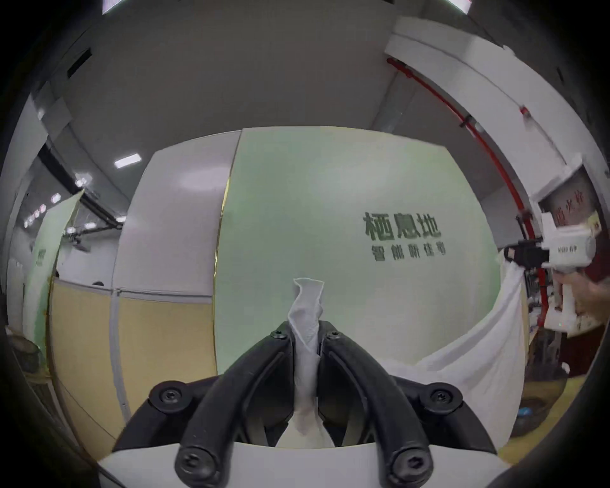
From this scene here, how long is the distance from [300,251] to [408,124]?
4227mm

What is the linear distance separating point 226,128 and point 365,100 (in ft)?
10.991

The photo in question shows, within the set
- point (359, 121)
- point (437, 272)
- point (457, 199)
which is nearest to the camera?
point (437, 272)

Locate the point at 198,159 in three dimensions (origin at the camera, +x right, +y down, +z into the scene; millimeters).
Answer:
(-430, -346, 595)

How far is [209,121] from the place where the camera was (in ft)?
10.622

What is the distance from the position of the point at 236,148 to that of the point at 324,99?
12.594ft

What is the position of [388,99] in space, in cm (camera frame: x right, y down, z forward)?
(185.3, -325.7, 291.2)

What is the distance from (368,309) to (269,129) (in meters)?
0.773

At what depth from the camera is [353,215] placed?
0.518 m

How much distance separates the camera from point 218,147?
61.9cm

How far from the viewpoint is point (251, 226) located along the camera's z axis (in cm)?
47.9

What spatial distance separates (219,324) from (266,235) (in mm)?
255

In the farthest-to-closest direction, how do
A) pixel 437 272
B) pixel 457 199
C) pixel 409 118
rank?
pixel 409 118 → pixel 457 199 → pixel 437 272

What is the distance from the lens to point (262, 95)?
9.570 ft

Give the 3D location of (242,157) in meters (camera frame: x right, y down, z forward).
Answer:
(-0.228, -0.320, 0.588)

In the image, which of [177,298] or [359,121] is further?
[359,121]

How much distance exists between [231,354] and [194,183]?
1.840 ft

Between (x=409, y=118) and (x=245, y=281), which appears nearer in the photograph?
(x=245, y=281)

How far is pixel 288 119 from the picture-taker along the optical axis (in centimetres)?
362.1

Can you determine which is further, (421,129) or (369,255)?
(421,129)

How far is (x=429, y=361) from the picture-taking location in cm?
35.4

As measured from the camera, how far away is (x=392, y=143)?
69.9 centimetres

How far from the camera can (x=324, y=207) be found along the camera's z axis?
1.708ft
